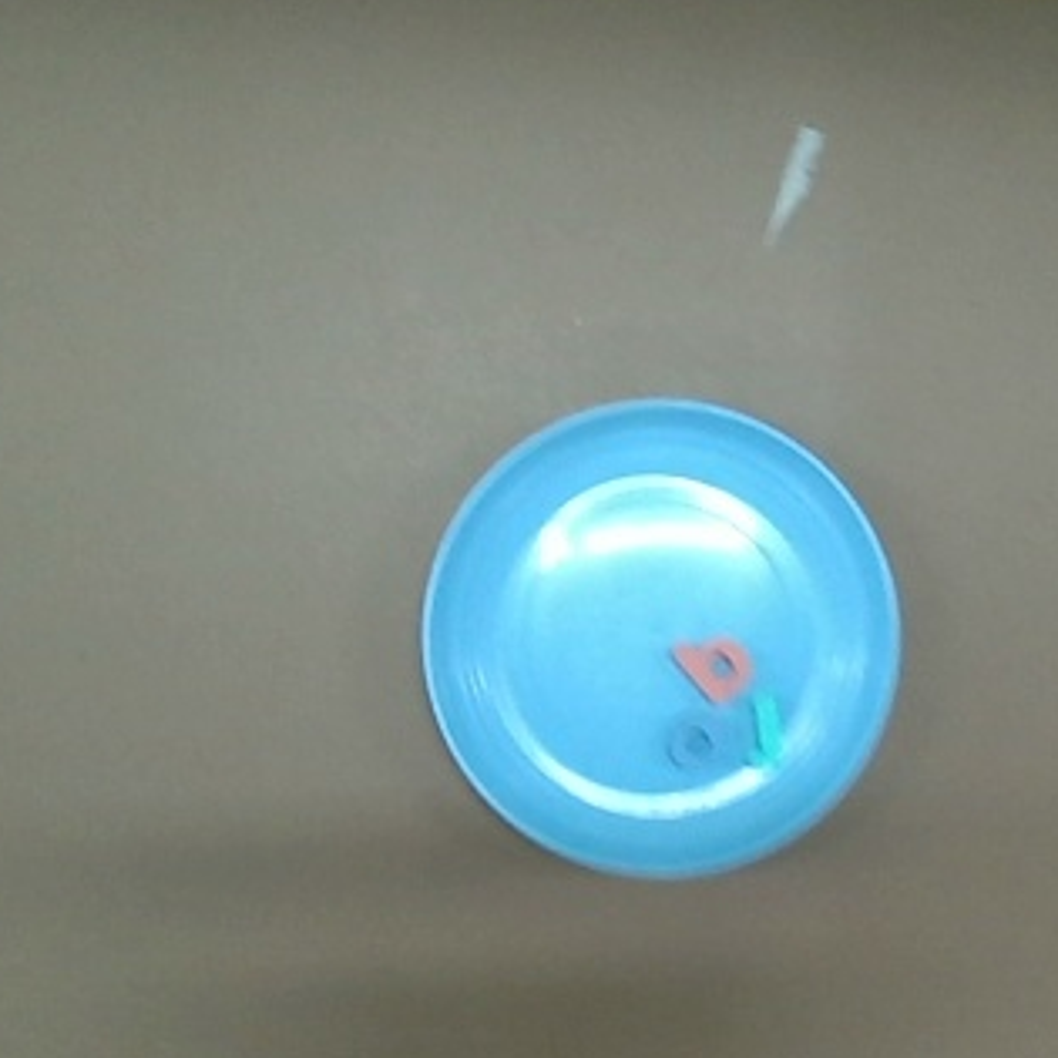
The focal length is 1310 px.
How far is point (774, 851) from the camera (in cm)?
57.5
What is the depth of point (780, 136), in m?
0.557
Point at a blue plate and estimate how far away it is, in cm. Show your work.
Location: (659, 599)
Edges: (424, 638), (898, 638)
Apparent span = 898 - 424 = 474 px
Real span ≈ 19.9 cm
Depth = focal length · real span / apparent span = 1310 · 19.9 / 474 = 55.0 cm
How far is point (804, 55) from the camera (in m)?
0.556
